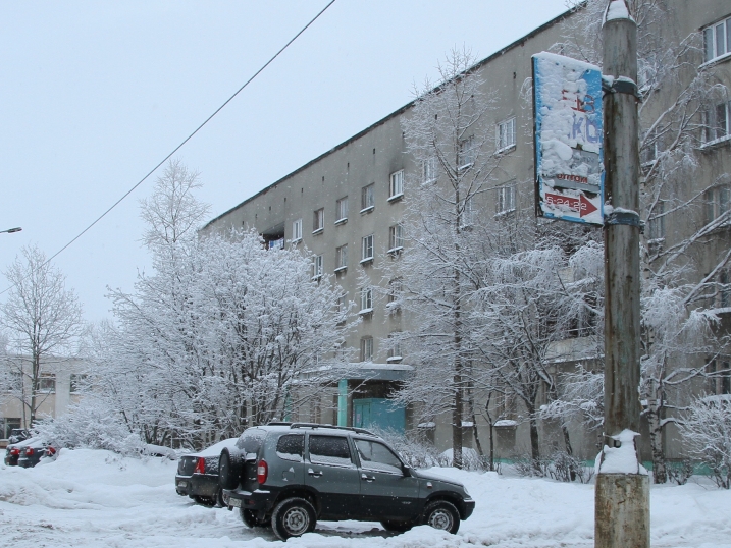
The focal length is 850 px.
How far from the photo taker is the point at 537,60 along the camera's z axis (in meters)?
5.57

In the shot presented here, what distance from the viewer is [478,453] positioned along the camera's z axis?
2642 centimetres

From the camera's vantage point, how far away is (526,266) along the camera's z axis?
22.4 metres

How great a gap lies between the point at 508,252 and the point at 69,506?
44.3ft

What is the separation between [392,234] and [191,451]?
58.8 ft

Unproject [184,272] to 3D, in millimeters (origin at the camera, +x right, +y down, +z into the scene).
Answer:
(-5356, -24, 25340)

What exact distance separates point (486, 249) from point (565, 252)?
284cm

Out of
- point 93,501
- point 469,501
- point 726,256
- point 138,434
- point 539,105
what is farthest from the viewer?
point 138,434

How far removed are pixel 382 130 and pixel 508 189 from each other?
12.0 m

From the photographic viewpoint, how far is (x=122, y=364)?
2770cm

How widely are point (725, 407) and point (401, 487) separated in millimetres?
9632

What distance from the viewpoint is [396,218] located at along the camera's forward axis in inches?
1480

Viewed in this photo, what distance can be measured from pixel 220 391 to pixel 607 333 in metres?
18.2

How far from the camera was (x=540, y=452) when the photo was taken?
1042 inches

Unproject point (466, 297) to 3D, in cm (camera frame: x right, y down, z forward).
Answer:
(295, 71, 2485)

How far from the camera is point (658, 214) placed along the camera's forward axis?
22.4 metres

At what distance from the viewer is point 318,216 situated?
45398mm

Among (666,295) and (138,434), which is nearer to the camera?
(666,295)

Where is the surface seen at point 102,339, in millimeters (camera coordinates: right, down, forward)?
(-9634, 2432, 31297)

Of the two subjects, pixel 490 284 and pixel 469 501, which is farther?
pixel 490 284

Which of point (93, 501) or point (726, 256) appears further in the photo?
point (726, 256)

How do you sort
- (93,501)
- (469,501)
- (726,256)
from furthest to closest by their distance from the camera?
(726,256) → (93,501) → (469,501)

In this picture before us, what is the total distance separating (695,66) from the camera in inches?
895
